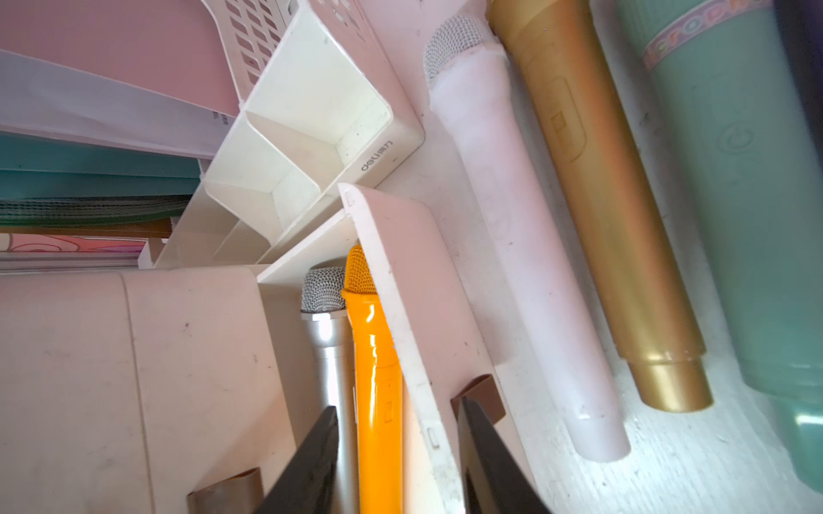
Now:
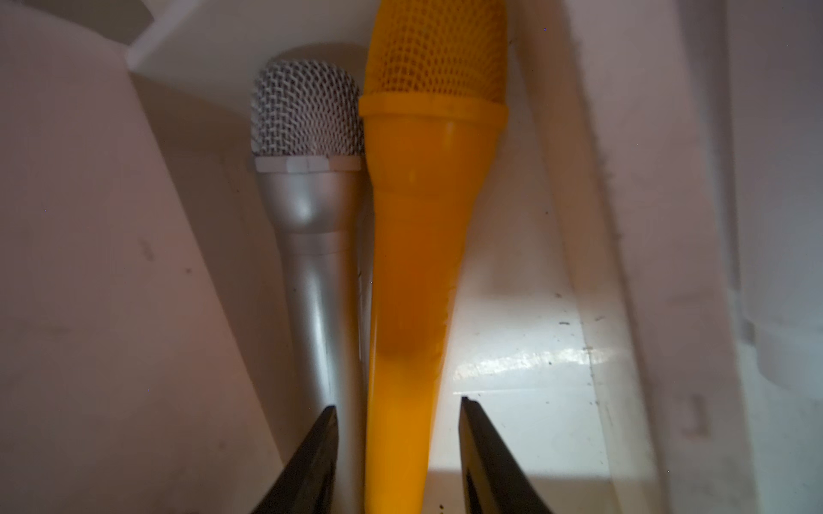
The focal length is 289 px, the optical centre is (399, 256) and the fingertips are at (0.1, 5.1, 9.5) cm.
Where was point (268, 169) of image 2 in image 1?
[306, 318]
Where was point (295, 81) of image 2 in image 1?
[318, 277]
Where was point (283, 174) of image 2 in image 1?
[312, 321]
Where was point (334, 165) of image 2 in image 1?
[333, 316]
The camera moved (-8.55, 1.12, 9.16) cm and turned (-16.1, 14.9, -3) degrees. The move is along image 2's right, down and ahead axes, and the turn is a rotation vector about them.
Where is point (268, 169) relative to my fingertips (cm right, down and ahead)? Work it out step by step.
In image 1: (306, 318)
Lens distortion: small, but non-square pixels can throw off triangulation
Depth ~ 10.9 cm
Right of the camera ~ -4.9 cm
Down from the camera ~ -3.1 cm
Offset = (right, down, depth) - fingertips = (-4.9, -3.1, 10.9) - (0.1, 5.1, 9.5) = (-5.0, -8.2, 1.4) cm
Is that point where the fingertips would close? no
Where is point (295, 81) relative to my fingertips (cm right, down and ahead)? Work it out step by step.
In image 1: (318, 277)
Lens distortion: small, but non-square pixels can throw off triangulation
Depth ~ 10.6 cm
Right of the camera ~ -3.8 cm
Down from the camera ~ -6.0 cm
Offset = (right, down, depth) - fingertips = (-3.8, -6.0, 10.6) - (0.1, 5.1, 9.5) = (-3.9, -11.1, 1.1) cm
Is that point where the fingertips would close? no
